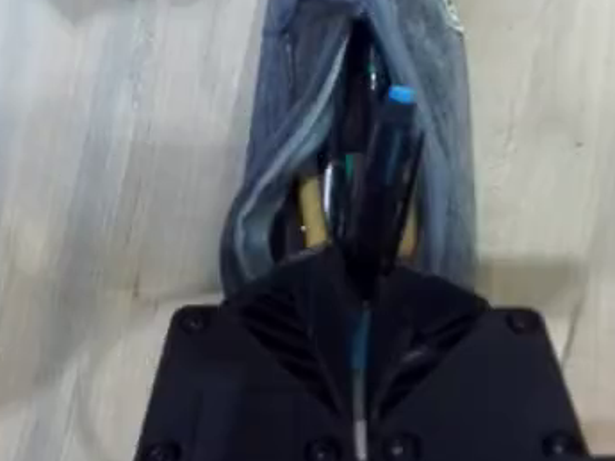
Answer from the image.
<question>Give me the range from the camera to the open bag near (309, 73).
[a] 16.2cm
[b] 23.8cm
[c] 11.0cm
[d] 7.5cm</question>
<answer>b</answer>
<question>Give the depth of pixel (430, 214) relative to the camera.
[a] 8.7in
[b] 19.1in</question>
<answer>a</answer>
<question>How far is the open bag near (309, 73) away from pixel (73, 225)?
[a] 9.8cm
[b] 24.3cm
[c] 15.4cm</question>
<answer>c</answer>
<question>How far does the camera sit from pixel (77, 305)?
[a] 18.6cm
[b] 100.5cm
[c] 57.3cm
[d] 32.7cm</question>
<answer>d</answer>
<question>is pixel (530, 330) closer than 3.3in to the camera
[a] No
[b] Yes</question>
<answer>a</answer>
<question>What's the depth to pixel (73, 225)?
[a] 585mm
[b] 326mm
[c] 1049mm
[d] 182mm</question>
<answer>b</answer>
